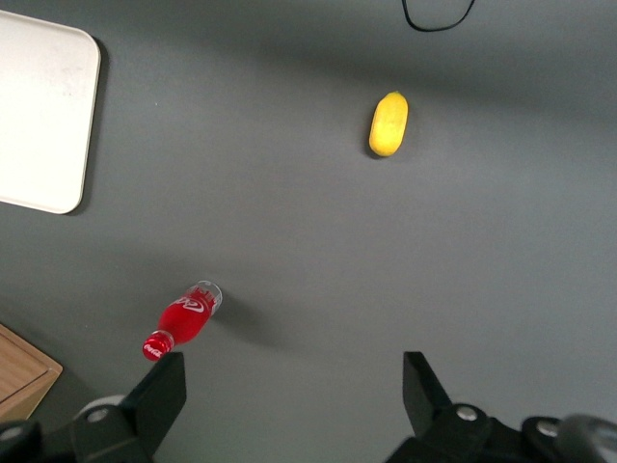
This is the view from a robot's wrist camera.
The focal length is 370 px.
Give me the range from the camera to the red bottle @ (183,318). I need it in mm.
463 mm

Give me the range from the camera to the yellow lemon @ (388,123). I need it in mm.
510 mm

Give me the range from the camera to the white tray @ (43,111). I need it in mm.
546 mm

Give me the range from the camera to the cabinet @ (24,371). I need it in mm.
549 mm

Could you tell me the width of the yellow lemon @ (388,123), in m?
0.048 m

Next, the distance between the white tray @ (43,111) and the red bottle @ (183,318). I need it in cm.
38.3 cm

